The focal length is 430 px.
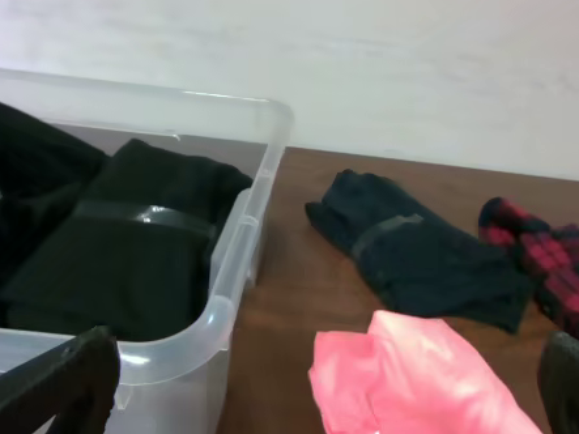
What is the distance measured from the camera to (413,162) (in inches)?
23.63

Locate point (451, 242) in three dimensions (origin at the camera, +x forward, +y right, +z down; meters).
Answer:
(0.371, 0.146, 0.023)

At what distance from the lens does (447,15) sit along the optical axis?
1.681ft

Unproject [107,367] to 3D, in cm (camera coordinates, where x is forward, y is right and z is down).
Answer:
(9.6, -3.9, 3.3)

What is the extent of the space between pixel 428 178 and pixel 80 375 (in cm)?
52.9

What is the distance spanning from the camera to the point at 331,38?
543 millimetres

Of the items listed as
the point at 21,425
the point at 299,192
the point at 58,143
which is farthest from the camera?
the point at 299,192

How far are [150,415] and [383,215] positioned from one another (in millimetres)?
274

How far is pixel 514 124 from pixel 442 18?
0.593 ft

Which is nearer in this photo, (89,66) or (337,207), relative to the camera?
(337,207)

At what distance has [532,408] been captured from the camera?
270 mm

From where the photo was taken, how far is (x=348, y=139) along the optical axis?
607 mm

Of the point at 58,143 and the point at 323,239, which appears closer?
the point at 58,143

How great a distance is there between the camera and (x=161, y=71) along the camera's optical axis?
0.585 m

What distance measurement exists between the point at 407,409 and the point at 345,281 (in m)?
0.150

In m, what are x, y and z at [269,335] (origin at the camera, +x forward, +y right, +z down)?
(0.317, -0.014, 0.087)

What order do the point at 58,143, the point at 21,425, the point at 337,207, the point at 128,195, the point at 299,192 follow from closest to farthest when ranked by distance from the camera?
1. the point at 21,425
2. the point at 128,195
3. the point at 58,143
4. the point at 337,207
5. the point at 299,192

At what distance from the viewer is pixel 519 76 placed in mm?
537

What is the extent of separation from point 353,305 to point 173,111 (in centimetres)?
22.4

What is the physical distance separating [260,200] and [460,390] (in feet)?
0.531

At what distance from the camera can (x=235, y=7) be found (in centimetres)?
53.7

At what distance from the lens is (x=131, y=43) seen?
1.875 feet

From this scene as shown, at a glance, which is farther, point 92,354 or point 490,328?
point 490,328
